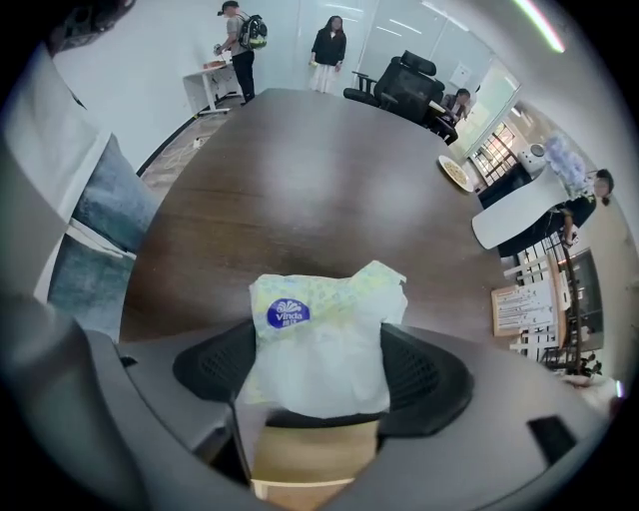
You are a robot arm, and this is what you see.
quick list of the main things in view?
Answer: tissue pack, dark table, office chair, people, white vase with flowers, plate
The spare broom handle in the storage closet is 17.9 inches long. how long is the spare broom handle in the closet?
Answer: The spare broom handle is 17.9 inches long.
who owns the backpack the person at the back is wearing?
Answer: Can't tell who owns it from the photo.
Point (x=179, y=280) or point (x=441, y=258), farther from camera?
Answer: Point (x=441, y=258)
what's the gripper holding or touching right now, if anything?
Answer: a soft Vinda tissue pack
